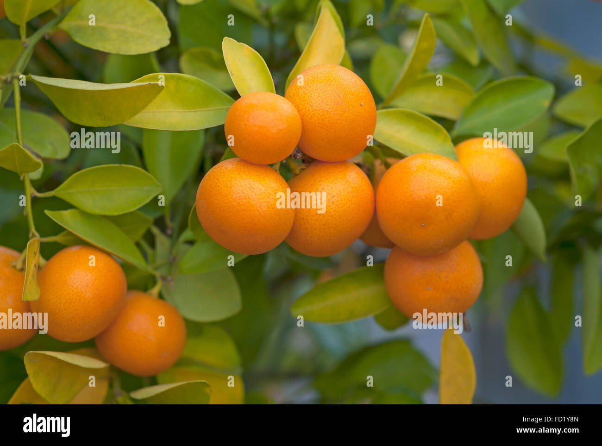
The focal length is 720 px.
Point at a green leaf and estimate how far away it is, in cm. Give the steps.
Location: (98, 100)
Endpoints: (35, 84), (150, 102)
Apparent span = √((150 - 35)² + (102 - 84)²) = 116 px
Physical span ≈ 4.2 cm
Depth = focal length × physical span / apparent span = 720 × 4.2 / 116 = 26.1 cm
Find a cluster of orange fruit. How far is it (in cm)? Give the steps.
Location: (350, 198)
Endpoints: (230, 146), (497, 235)
Apparent span = √((497 - 230)² + (235 - 146)²) = 281 px
Physical span ≈ 10.8 cm
Depth = focal length × physical span / apparent span = 720 × 10.8 / 281 = 27.7 cm
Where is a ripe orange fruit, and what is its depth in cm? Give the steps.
Location: (427, 204)
Endpoints: (376, 191), (477, 217)
Apparent span = √((477 - 376)² + (217 - 191)²) = 104 px
Physical span ≈ 4.1 cm
Depth = focal length × physical span / apparent span = 720 × 4.1 / 104 = 28.4 cm
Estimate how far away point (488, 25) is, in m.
0.360
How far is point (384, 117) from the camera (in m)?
0.302
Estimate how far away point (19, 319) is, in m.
0.288
